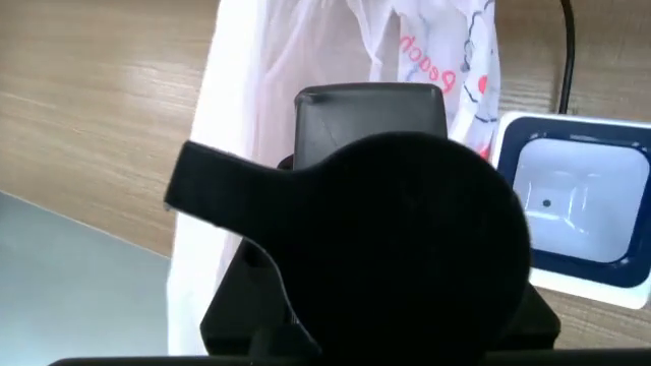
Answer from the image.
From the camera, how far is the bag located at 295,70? 303 millimetres.
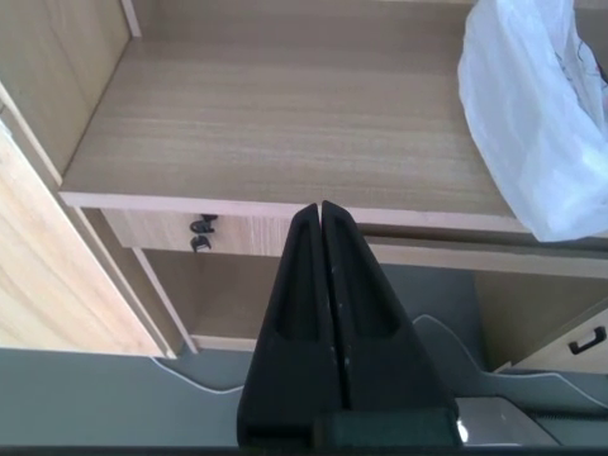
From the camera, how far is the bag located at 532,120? 441 millimetres.
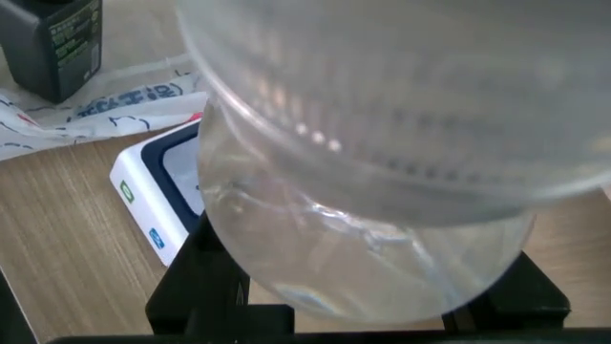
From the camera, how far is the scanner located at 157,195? 238 millimetres.
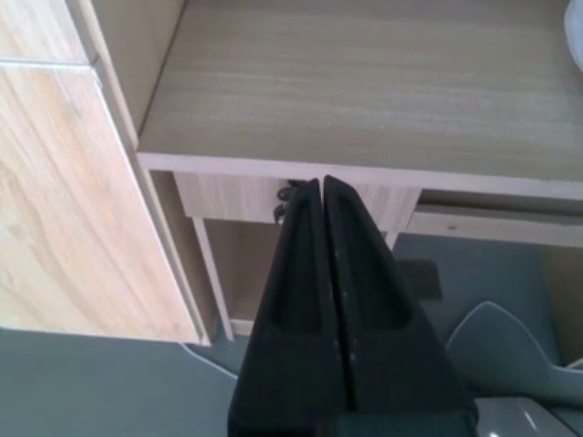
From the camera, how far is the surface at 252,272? 1077 millimetres.
